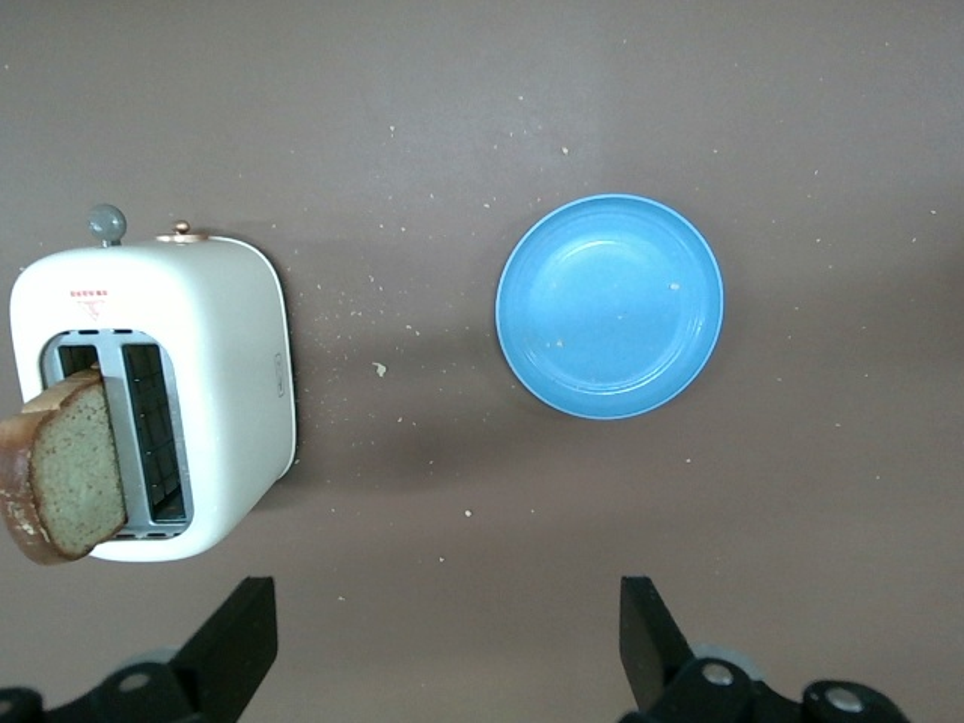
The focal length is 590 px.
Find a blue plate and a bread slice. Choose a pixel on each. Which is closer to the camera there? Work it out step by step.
Blue plate: at (610, 286), depth ≈ 52.2 cm
Bread slice: at (62, 493), depth ≈ 34.7 cm
Compare the depths: 34.7 < 52.2
Answer: bread slice
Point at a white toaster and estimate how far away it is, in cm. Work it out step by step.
Location: (178, 312)
Opposite edges: (140, 243), (174, 559)
Apparent span = sqrt((174 - 140)^2 + (559 - 243)^2) = 318 px
Real span ≈ 21.9 cm
Distance from the camera = focal length * real span / apparent span = 590 * 21.9 / 318 = 40.6 cm
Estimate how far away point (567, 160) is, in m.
0.50
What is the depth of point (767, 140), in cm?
50.0
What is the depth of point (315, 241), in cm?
51.7
